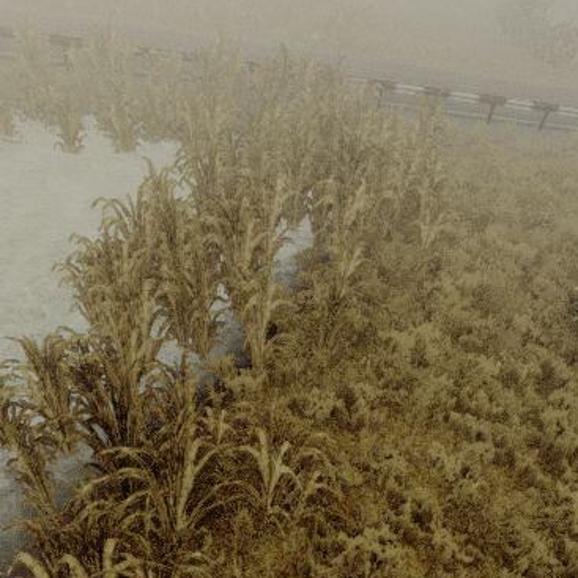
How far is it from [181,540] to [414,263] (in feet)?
19.6

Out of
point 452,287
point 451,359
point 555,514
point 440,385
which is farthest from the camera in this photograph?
point 452,287

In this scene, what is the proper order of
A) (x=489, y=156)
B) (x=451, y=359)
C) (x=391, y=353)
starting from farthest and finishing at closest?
(x=489, y=156)
(x=391, y=353)
(x=451, y=359)

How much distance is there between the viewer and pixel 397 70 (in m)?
22.2

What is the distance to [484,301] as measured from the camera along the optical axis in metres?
8.84

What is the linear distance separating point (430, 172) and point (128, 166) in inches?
293

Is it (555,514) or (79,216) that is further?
(79,216)

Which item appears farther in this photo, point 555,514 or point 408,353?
point 408,353

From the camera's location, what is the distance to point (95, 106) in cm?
1331

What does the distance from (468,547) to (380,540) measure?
972mm

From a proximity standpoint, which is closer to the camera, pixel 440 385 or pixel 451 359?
pixel 440 385

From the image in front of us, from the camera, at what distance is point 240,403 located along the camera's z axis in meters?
5.14

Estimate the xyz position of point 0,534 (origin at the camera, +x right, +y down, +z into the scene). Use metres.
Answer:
(-2.83, 2.43, 4.89)

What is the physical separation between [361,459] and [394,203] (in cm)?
537

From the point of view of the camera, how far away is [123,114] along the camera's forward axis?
41.3 ft

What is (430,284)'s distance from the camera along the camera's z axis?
29.6 feet

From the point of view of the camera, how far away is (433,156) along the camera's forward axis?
10736mm

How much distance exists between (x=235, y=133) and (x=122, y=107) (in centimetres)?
336

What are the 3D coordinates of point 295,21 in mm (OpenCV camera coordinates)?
(410, -13822, 27270)

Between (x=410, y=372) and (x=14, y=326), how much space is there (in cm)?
585

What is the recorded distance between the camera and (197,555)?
11.3 ft

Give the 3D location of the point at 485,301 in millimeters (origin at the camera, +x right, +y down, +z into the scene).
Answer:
(3509, 247, 8836)
